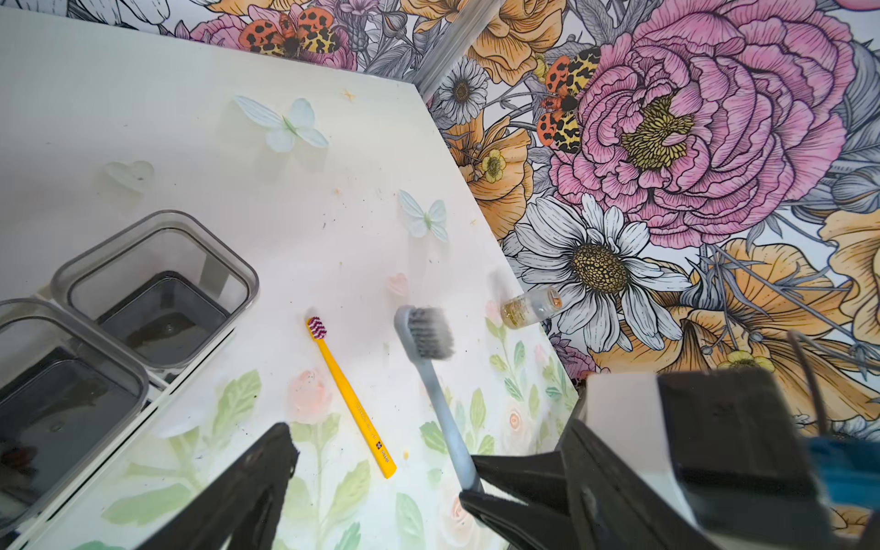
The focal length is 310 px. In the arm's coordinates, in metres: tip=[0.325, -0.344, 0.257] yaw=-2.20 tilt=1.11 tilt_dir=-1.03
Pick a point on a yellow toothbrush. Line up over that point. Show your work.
Yellow toothbrush: pixel (316, 327)
Going straight down, the gripper lands at: (254, 446)
Gap right in the image ≈ 0.032 m
Gap up in the image ≈ 0.104 m
Image right, in the arm's axes = (cos(yaw), sin(yaw)) = (cos(-2.20), sin(-2.20)) = (-0.589, -0.808)
Image up, in the arm's axes = (-sin(yaw), cos(yaw)) = (0.808, -0.589)
Move = gap right · image right + gap up · image up = 0.032 · (-0.589, -0.808) + 0.104 · (0.808, -0.589) = (0.065, -0.087) m
New position = tip + move = (0.325, -0.344) + (0.065, -0.087) = (0.390, -0.431) m
Length of the move = √(0.065² + (-0.087)²) = 0.109 m
Lined up to begin with (within 0.02 m)? 0.109 ≥ 0.02, so no
